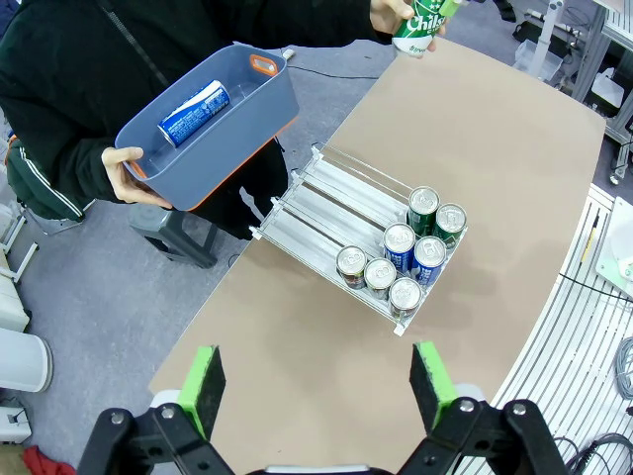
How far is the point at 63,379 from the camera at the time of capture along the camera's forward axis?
67.09 inches

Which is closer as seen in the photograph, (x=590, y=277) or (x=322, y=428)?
(x=322, y=428)

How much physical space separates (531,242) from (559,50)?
2.046m

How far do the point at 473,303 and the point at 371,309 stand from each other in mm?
199

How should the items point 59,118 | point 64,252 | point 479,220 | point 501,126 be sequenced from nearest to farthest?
point 59,118 → point 479,220 → point 501,126 → point 64,252

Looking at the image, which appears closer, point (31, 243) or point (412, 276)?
point (412, 276)

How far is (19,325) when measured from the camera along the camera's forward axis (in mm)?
1744

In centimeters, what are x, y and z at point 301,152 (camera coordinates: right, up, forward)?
(-9.3, 48.2, 193.0)

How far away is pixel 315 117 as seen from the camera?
2000 mm

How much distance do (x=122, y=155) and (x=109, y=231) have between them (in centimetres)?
184.9

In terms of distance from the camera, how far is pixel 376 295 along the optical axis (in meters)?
0.643

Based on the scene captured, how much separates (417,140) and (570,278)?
0.503 metres

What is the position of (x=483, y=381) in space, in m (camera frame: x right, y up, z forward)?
(0.307, -0.263, 0.576)

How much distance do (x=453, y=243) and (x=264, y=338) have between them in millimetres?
409

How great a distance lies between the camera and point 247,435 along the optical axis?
62.8 cm

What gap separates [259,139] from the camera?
579 millimetres

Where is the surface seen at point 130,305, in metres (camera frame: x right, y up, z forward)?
(-1.059, -0.368, 1.793)

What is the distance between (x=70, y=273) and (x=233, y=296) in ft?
6.282

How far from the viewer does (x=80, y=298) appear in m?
1.877

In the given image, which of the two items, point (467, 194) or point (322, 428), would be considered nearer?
point (322, 428)

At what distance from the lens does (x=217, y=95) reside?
569mm

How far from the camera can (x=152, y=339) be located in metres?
1.699

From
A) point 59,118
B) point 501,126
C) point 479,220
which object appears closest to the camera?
point 59,118
